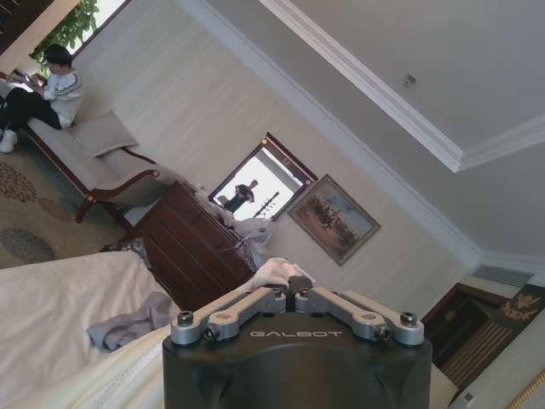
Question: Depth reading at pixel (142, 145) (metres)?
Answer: 3.77 m

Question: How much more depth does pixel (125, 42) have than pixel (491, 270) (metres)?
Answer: 0.83 m

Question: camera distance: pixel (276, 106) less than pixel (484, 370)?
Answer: no

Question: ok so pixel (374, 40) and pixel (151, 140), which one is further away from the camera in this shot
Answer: pixel (151, 140)

